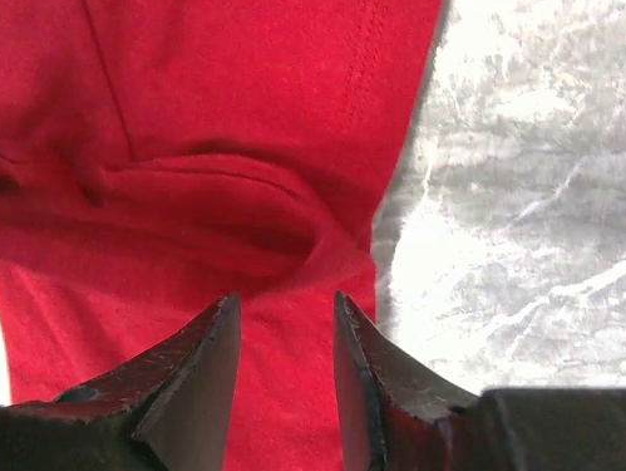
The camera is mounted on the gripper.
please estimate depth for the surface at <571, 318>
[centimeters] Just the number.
18.2

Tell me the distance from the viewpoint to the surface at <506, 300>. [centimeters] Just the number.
18.9

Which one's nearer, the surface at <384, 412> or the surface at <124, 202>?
surface at <384, 412>

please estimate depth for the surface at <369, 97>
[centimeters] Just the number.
18.0

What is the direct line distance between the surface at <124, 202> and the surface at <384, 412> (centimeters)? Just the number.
18.4

